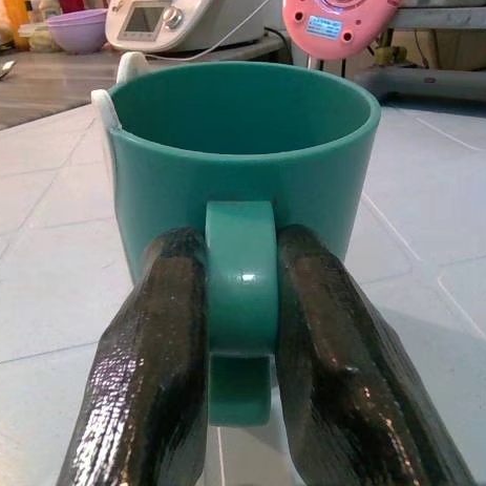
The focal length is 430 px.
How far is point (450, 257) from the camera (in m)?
0.21
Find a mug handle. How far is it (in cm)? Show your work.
Position in the image: (238, 228)
Edge pixels: (240, 202), (244, 426)
Size in the image = √((244 − 240)² + (426 − 202)²) = 224 px
Real size ≈ 4.8 cm
Distance = focal length × real size ÷ size in the image = 430 × 4.8 ÷ 224 = 9.2 cm
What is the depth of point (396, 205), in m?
0.26
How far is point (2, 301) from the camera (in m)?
0.20
